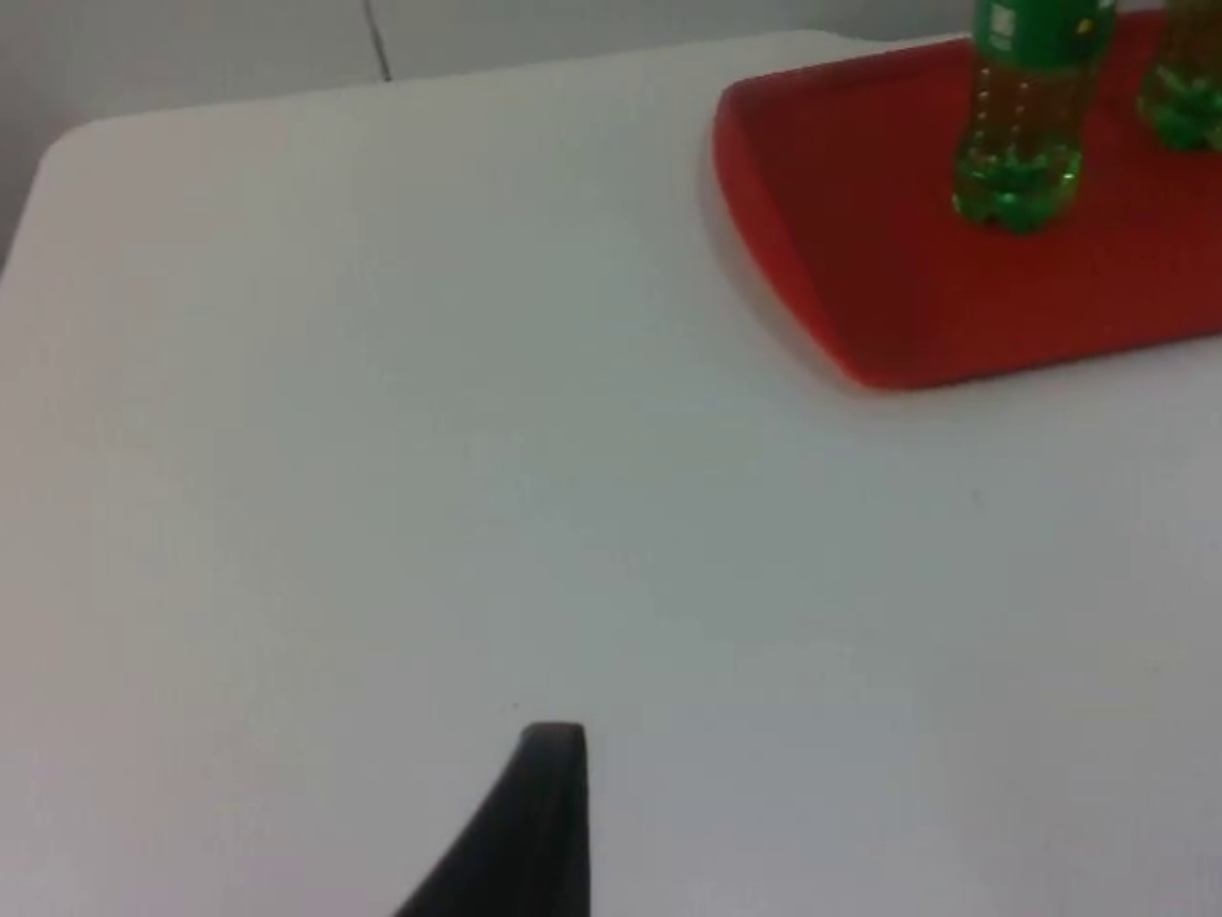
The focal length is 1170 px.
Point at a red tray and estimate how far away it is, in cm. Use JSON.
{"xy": [833, 153], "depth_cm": 65.2}
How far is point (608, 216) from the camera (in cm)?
63.8
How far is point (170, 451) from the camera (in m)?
0.54
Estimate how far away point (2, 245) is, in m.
0.78
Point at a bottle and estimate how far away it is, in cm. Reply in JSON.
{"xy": [1041, 48], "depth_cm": 51.7}
